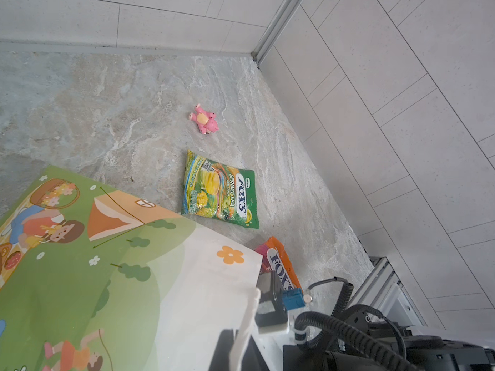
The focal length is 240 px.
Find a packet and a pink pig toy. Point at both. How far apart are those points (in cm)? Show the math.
Packet: at (218, 186), depth ≈ 49.1 cm
Pink pig toy: at (204, 118), depth ≈ 53.0 cm
Offset across the image ≈ 14.8 cm
Depth offset = 53.0 - 49.1 = 3.9 cm
Distance = √(offset across the image² + depth offset²) = √(14.8² + 3.9²) = 15.3 cm
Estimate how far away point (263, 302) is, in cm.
20.9
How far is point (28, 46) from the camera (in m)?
0.416
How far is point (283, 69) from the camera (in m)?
0.763
